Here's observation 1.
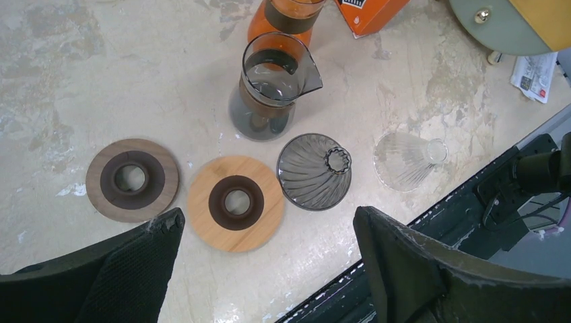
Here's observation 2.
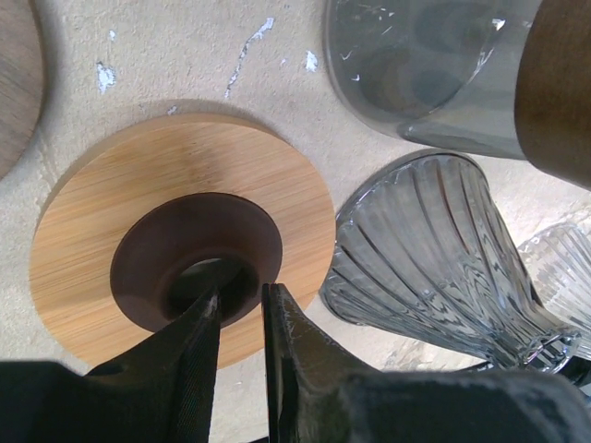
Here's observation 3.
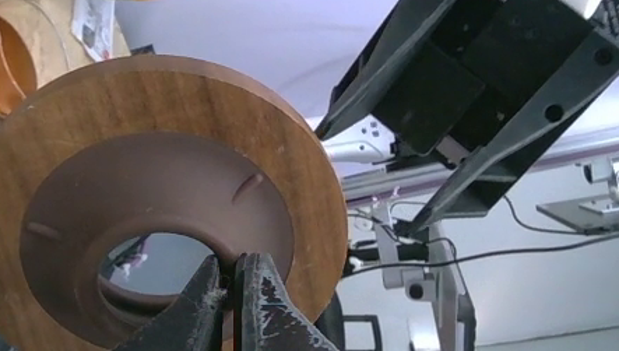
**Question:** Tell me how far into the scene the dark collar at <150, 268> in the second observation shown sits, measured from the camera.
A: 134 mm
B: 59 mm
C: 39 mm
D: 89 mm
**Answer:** A

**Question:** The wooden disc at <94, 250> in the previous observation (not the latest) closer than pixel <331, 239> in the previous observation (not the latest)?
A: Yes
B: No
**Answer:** A

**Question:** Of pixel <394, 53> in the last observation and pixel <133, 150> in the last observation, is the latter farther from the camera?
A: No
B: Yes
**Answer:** A

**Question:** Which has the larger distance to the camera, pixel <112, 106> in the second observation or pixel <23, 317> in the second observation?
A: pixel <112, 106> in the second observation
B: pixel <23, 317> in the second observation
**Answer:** B

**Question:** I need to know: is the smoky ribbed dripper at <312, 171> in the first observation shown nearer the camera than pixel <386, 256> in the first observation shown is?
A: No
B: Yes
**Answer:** A

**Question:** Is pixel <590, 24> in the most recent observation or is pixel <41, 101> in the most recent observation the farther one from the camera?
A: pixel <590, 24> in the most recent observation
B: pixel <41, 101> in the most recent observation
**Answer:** A

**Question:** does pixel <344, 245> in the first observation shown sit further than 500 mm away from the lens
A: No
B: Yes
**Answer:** A

